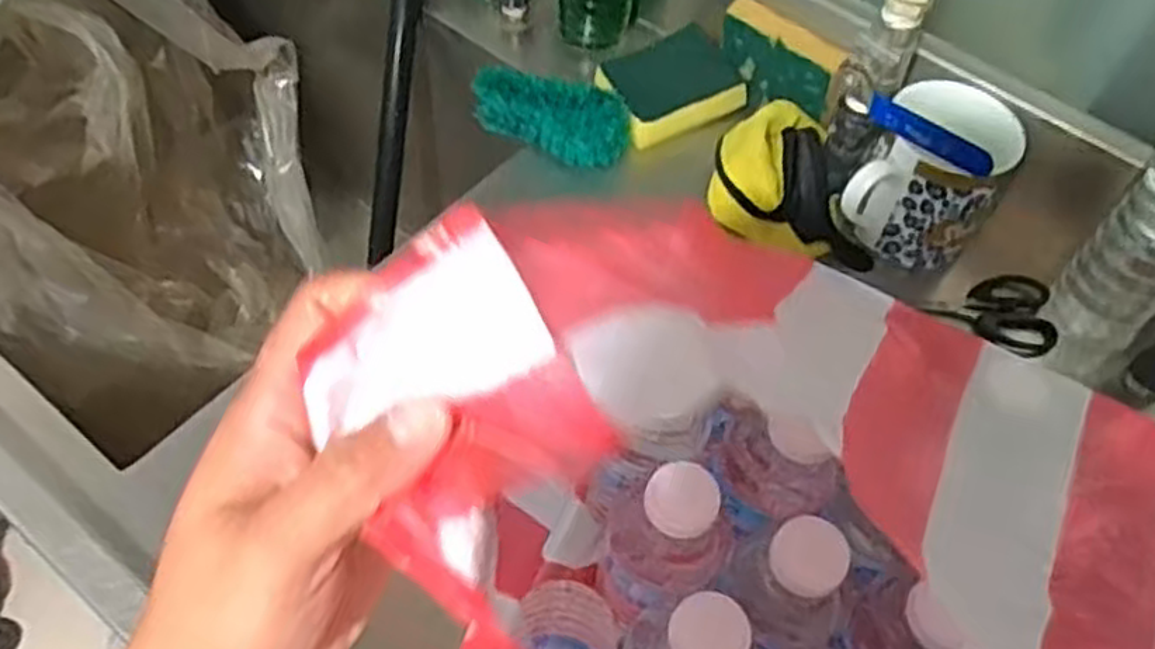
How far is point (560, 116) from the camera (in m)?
0.699
